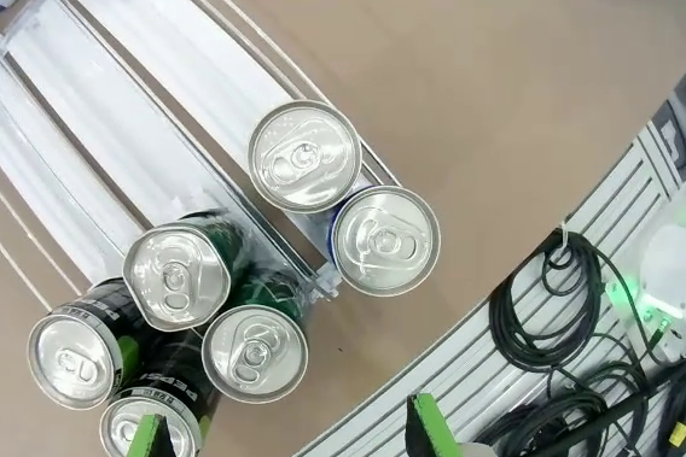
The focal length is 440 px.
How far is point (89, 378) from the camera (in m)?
0.203
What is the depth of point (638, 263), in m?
0.472
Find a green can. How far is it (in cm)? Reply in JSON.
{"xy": [182, 269], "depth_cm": 19.6}
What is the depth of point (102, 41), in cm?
29.7
